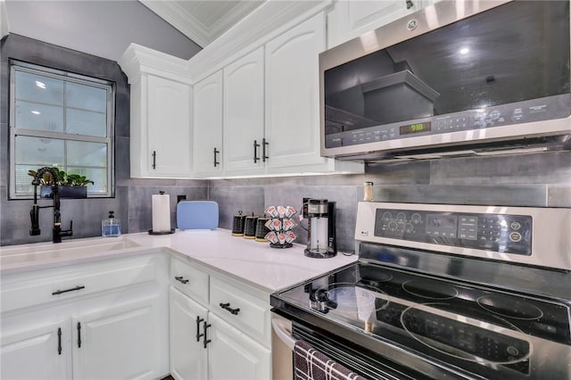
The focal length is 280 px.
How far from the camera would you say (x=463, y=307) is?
84 centimetres

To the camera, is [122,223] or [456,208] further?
[122,223]

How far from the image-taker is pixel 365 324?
72 centimetres

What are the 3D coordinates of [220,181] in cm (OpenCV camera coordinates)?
(-57, -7, 249)

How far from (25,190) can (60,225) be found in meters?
0.31

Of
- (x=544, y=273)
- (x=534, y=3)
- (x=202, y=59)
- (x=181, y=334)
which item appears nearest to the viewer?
(x=534, y=3)

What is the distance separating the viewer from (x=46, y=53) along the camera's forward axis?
1.90 meters

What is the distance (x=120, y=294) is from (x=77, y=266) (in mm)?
282

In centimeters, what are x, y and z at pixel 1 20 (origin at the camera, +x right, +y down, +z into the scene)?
(-158, -94, 156)

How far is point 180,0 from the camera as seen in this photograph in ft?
7.61

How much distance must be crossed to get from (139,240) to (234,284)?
109 centimetres

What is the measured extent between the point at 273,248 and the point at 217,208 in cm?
90

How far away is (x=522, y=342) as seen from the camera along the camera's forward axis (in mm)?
639

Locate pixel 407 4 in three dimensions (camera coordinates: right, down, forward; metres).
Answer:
(0.45, -0.68, 1.03)

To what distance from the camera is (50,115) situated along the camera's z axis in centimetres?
197

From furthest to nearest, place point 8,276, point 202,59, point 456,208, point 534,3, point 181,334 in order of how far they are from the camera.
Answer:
point 202,59, point 181,334, point 8,276, point 456,208, point 534,3

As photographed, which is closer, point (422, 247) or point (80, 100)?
point (422, 247)

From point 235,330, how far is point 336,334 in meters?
0.61

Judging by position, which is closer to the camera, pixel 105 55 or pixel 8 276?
pixel 8 276

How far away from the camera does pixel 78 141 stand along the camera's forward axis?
2.07 meters

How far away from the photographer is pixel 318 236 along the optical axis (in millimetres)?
1452

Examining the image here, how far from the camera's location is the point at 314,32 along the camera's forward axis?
132 cm

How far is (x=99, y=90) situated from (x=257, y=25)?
1424 millimetres
